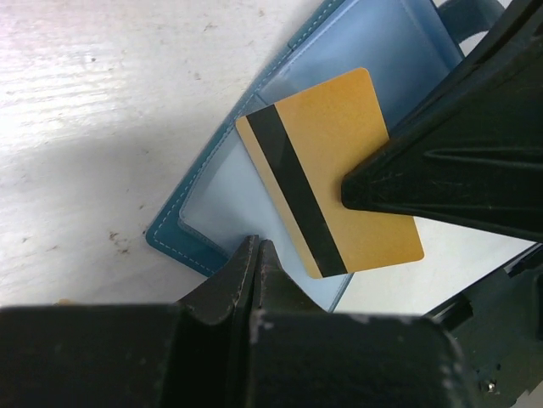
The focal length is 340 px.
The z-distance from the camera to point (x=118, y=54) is 12 cm.
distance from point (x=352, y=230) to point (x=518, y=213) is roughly 6 cm
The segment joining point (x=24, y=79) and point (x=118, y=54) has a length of 3 cm.
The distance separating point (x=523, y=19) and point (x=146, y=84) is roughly 12 cm.
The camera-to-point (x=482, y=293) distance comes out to 27 cm.
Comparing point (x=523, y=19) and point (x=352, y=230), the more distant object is point (x=352, y=230).
